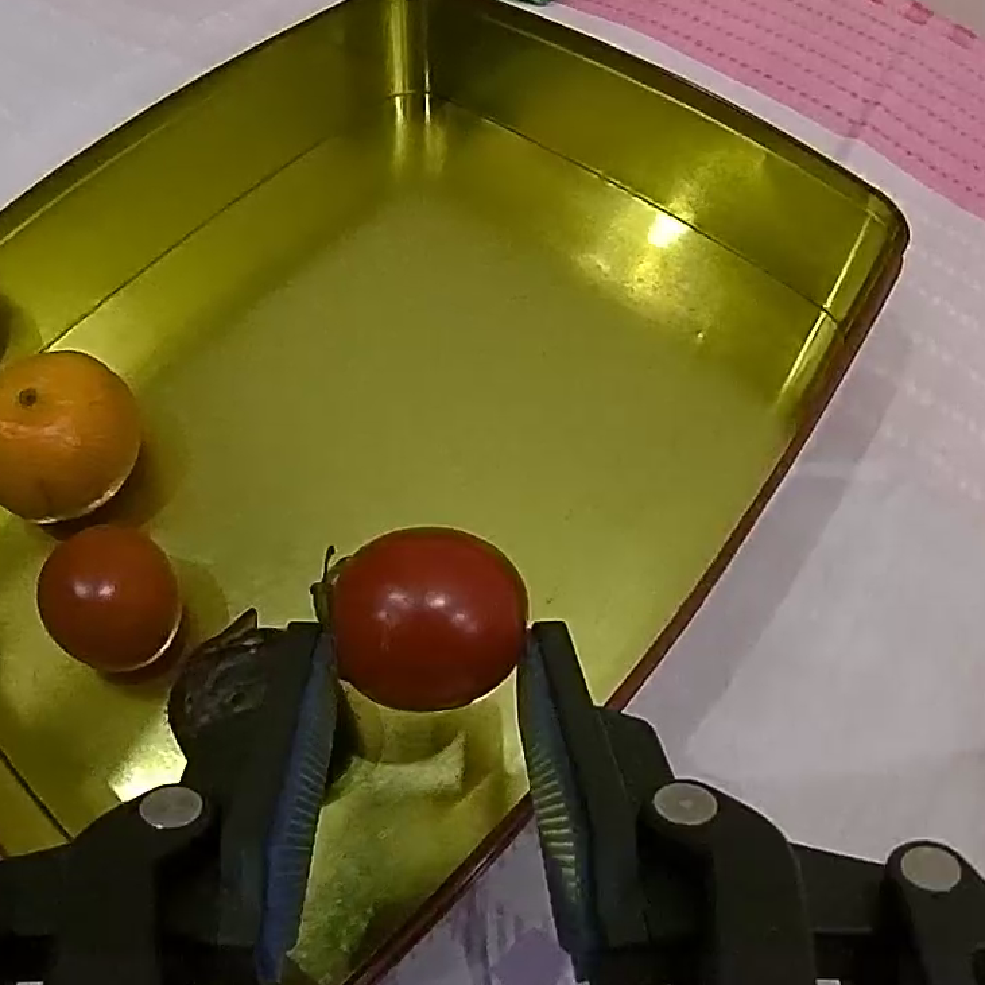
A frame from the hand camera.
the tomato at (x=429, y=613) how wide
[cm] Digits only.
2.7
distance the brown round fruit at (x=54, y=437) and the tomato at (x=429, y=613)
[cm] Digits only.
10.5
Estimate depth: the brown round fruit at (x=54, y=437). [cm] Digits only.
17.1
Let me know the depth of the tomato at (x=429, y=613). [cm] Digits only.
11.0
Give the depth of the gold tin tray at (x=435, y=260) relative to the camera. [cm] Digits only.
23.6
